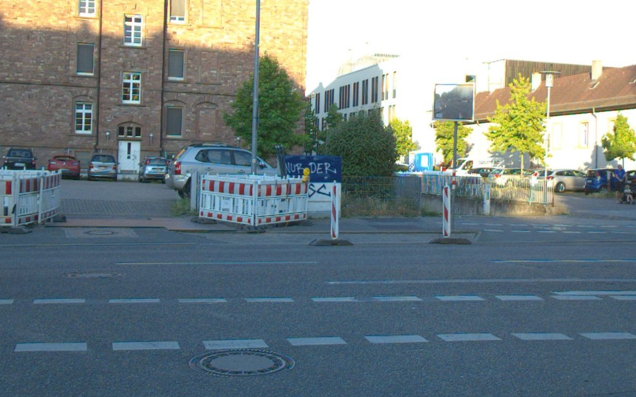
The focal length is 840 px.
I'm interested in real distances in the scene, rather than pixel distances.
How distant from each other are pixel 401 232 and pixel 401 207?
13.7 feet

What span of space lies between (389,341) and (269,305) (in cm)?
177

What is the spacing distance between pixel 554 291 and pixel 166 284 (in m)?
4.45

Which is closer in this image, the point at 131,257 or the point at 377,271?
the point at 377,271

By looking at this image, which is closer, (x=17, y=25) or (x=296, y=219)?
(x=296, y=219)

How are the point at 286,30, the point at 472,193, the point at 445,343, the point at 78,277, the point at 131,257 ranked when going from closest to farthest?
the point at 445,343 → the point at 78,277 → the point at 131,257 → the point at 472,193 → the point at 286,30

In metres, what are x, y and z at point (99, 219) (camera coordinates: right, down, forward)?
(-5.27, 0.47, 20.40)

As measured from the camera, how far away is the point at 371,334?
714cm

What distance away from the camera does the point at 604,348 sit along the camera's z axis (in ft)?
22.5

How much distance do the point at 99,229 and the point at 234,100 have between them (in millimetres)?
42008

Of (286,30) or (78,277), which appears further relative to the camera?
(286,30)

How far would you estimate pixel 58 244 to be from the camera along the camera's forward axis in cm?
1566

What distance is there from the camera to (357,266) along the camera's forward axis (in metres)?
12.0

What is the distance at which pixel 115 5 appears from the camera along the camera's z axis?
2216 inches

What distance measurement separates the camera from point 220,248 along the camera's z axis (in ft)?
50.8

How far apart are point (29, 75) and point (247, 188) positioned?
41157 mm

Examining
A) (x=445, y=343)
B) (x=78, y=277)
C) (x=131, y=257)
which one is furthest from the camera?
(x=131, y=257)

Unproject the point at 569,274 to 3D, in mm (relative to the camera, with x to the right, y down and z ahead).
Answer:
(3453, 997, 11460)

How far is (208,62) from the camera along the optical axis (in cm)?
5865

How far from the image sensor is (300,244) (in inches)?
666

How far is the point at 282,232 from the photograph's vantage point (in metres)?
19.0

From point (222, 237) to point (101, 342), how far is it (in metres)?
11.1

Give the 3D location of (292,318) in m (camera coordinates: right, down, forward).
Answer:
(-0.23, 1.04, 7.74)
